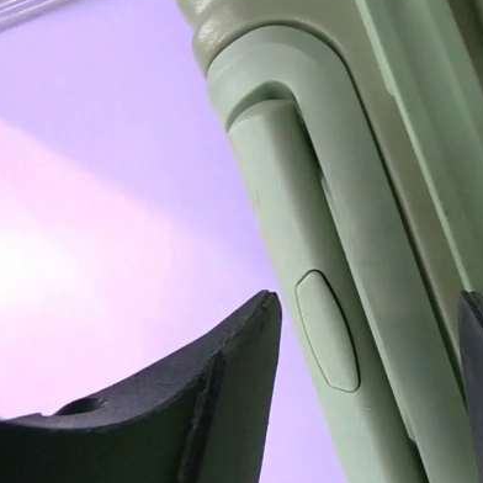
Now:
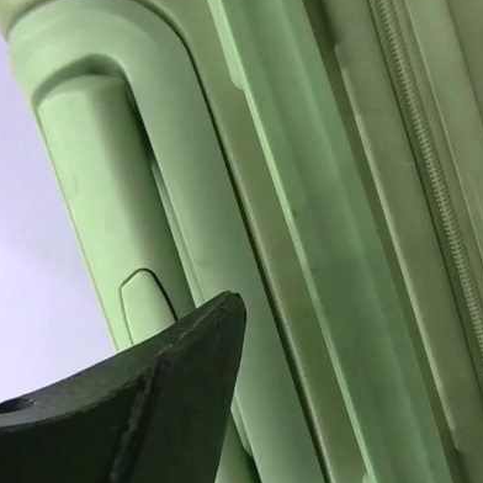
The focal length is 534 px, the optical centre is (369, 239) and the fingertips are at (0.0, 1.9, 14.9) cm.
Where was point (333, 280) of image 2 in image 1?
out of view
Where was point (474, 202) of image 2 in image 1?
out of view
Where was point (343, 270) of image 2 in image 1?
out of view
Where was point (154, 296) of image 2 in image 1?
[323, 294]
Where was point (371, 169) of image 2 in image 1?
out of view
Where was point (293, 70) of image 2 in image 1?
[445, 72]
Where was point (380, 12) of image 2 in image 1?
out of view
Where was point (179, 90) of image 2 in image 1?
[338, 104]
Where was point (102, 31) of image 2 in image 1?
[274, 60]
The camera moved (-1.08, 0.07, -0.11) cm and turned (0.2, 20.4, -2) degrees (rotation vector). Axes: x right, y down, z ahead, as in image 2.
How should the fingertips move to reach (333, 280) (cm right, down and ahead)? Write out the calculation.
In image 1: out of view, so can't triangulate
Estimated depth ≈ 17.6 cm
Right of the camera = (x - centre x) * depth / focal length = (333 - 369) * 17.6 / 534 = -1.2 cm
Down from the camera = (y - centre y) * depth / focal length = (280 - 239) * 17.6 / 534 = 1.4 cm
Offset = (right, down, depth) - fingertips = (-1.2, 1.4, 17.6) - (0.0, 1.9, 14.9) = (-1.2, -0.5, 2.7) cm
Would closing now pinch that exact spot? no
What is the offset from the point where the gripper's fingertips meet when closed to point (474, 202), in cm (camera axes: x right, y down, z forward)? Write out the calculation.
In image 1: out of view, so can't triangulate
Estimated depth ≈ 18.6 cm
Right of the camera = (x - centre x) * depth / focal length = (474 - 369) * 18.6 / 534 = 3.7 cm
Down from the camera = (y - centre y) * depth / focal length = (202 - 239) * 18.6 / 534 = -1.3 cm
Offset = (right, down, depth) - fingertips = (3.7, -1.3, 18.6) - (0.0, 1.9, 14.9) = (3.7, -3.2, 3.7) cm
Would closing now pinch that exact spot? no
